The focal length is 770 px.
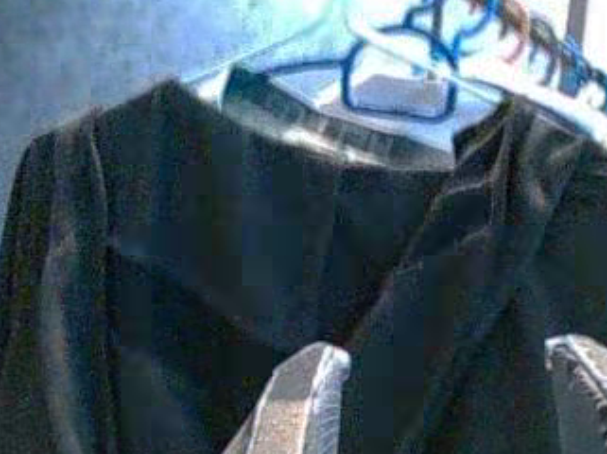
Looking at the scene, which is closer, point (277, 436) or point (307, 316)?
point (277, 436)

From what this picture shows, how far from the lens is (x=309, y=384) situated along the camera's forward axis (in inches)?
3.46

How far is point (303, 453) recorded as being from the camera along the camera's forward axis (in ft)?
0.26

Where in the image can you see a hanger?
[358, 86]

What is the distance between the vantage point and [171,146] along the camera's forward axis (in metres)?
0.43

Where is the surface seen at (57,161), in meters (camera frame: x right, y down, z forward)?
(-0.135, -0.035, 0.455)

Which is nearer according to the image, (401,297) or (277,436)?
(277,436)

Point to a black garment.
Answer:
(358, 371)

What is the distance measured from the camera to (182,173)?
42.5 cm

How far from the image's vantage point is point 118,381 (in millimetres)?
417

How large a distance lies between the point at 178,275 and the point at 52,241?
0.255 ft

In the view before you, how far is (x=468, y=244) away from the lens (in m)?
0.35

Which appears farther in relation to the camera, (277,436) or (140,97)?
(140,97)

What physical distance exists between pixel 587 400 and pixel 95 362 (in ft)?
1.18

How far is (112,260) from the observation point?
42.8cm

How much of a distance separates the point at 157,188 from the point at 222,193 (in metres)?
0.04

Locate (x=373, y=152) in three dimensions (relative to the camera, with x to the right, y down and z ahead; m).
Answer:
(0.045, -0.046, 0.486)

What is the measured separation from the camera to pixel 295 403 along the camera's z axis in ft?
0.28

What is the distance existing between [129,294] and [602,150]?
0.833 feet
